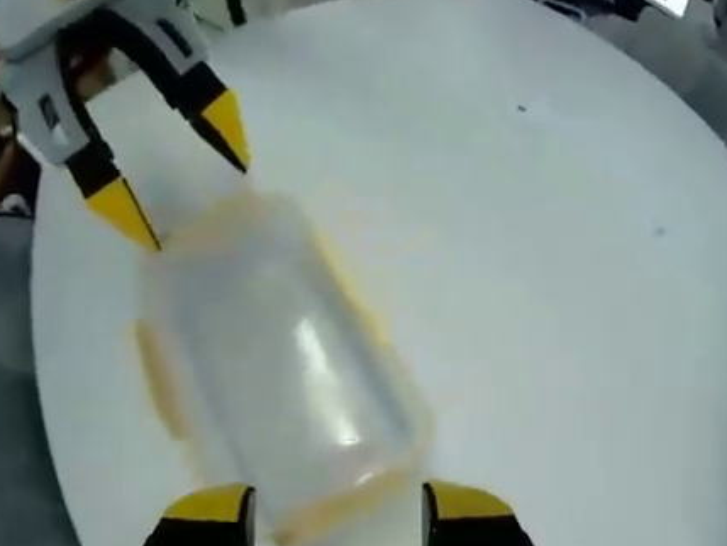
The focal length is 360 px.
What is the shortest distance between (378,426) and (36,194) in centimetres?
53.2

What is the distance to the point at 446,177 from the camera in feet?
1.025

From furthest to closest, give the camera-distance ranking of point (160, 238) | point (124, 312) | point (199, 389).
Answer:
point (160, 238), point (124, 312), point (199, 389)

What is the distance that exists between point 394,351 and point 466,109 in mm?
296

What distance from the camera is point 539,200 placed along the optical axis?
11.91 inches

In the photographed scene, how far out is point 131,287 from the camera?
0.850 feet

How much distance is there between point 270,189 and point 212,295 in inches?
4.32

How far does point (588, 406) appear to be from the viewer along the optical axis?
0.212m

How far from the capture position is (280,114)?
0.365m

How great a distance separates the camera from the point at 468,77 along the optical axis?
414 millimetres

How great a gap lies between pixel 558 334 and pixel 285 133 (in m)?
0.313

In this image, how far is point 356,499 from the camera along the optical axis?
186 millimetres

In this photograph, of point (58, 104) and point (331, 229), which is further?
point (331, 229)

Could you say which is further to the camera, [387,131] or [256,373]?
[387,131]

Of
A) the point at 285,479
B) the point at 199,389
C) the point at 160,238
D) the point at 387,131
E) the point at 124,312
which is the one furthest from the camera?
the point at 387,131

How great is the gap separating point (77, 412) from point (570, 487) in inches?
14.95

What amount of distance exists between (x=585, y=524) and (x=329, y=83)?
1.653ft

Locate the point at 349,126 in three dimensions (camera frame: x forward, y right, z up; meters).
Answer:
(0.349, -0.012, 0.152)

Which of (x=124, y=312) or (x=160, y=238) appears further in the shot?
(x=160, y=238)

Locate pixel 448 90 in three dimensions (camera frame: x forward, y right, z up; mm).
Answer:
(391, 106, 224)

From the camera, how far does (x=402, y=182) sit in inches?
12.13

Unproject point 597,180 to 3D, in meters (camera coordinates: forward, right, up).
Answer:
(0.326, 0.258, 0.108)

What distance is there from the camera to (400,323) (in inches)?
9.59
